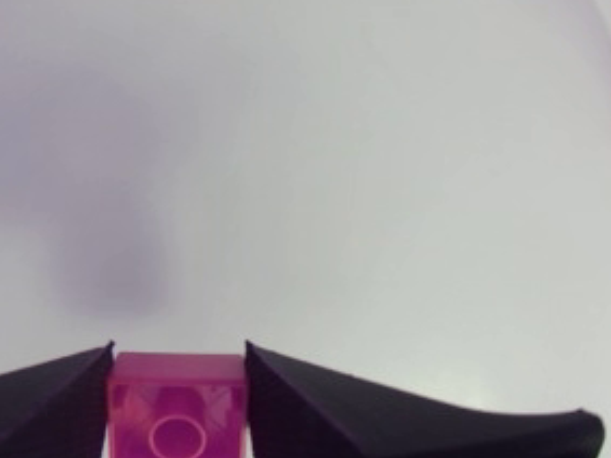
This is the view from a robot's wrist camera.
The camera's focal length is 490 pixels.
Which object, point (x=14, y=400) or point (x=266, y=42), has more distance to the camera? point (x=266, y=42)
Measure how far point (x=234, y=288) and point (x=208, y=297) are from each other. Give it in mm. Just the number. 10
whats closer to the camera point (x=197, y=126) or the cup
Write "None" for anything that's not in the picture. None
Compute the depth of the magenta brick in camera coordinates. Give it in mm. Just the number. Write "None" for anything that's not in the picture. 93
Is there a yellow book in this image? no
